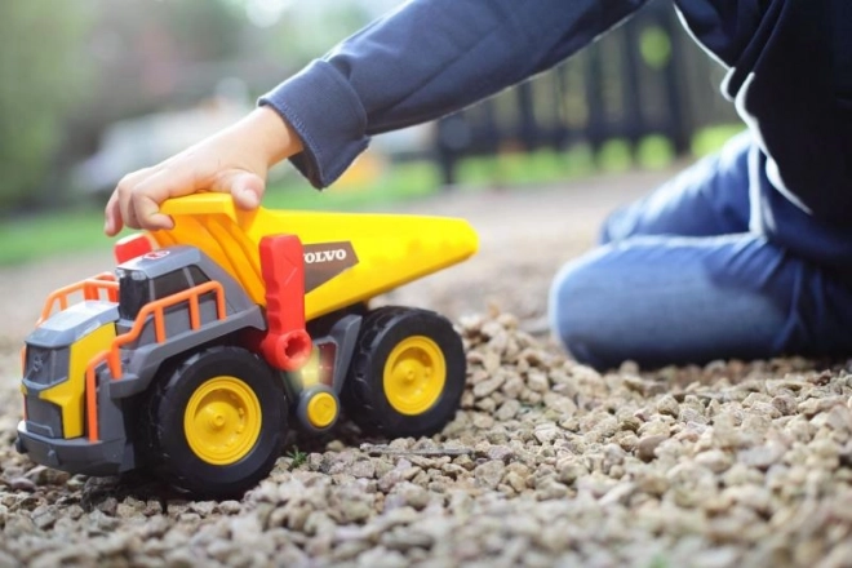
Q1. will need to grip the toy dump truck at (242, 345), how wide is it
Tell me briefly.
A1. About 6 inches across.

Q2. Let me know the depth of the red hydraulic arm at (284, 302). Answer in a sentence.
A2. The red hydraulic arm at (284, 302) sits about 33 inches away.

Q3. Could a parallel gripper set to 0.39 inches close around the red hydraulic arm at (284, 302)? Yes or no?
A3. no

Q4. Please compute the straight-line distance between the yellow dump bed at (327, 245) and the red hydraulic arm at (284, 302). Tell me briefly.
A4. roughly 2 inches

Q5. How long is the red hydraulic arm at (284, 302) please? Tell me briefly.
A5. 3 inches, roughly.

